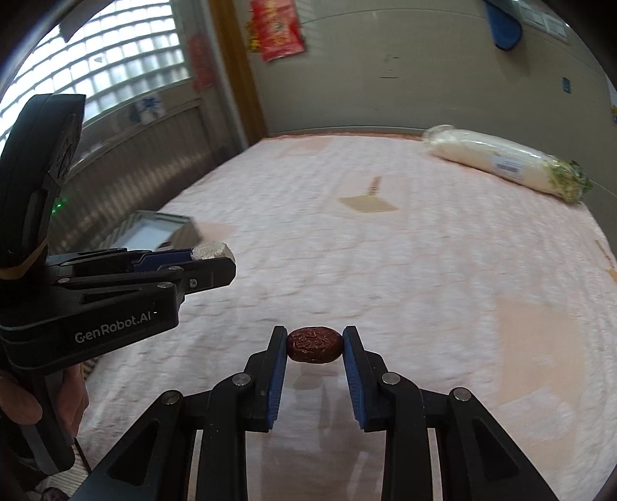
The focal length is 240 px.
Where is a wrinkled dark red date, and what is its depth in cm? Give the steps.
Position in the image: (313, 345)
Edges: (315, 326), (315, 363)
Span in pixels = 363 - 326 = 37 px
True span ~ 1.8 cm
Depth = focal length * true span / span in pixels = 240 * 1.8 / 37 = 11.7 cm
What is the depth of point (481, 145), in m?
0.27
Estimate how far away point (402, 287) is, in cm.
18.3
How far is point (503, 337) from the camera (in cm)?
12.8
